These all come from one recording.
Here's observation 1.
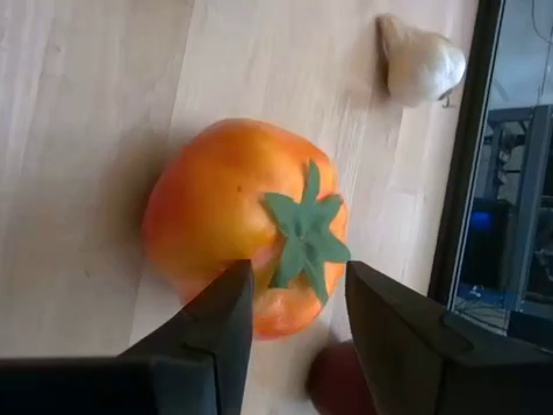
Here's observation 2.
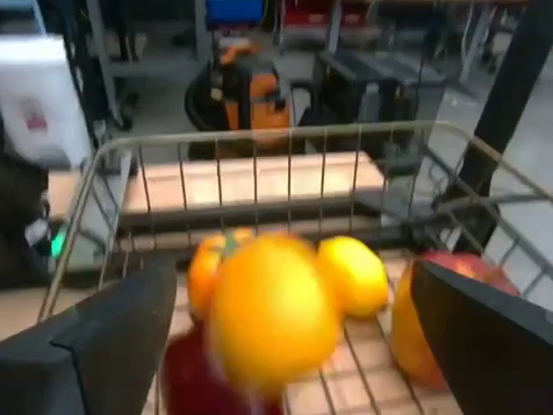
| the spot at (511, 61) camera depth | 141.0 cm |
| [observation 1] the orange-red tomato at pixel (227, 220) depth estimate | 10.8 cm |
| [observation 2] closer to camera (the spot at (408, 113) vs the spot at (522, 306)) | the spot at (522, 306) |
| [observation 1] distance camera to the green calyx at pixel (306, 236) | 12.3 cm |
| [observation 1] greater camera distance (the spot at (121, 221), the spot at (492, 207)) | the spot at (492, 207) |
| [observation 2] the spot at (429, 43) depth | 323.2 cm |
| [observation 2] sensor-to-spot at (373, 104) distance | 183.3 cm |
